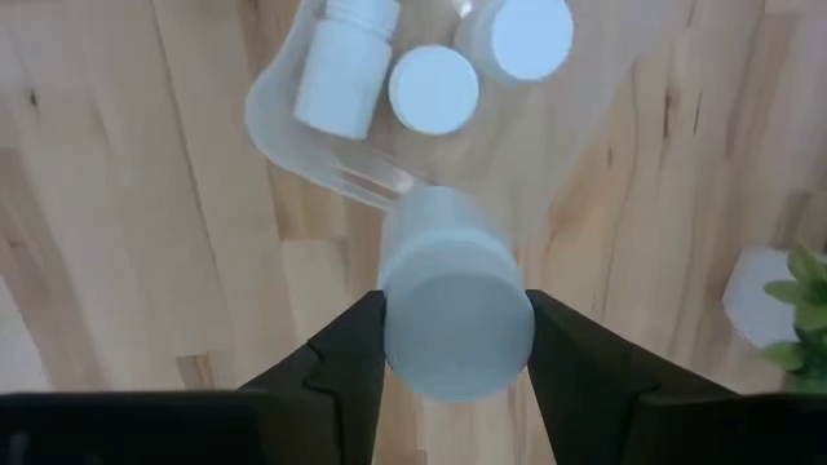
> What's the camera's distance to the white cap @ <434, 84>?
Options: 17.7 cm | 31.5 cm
17.7 cm
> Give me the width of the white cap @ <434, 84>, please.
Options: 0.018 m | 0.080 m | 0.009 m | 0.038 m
0.038 m
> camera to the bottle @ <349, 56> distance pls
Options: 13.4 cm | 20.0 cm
20.0 cm
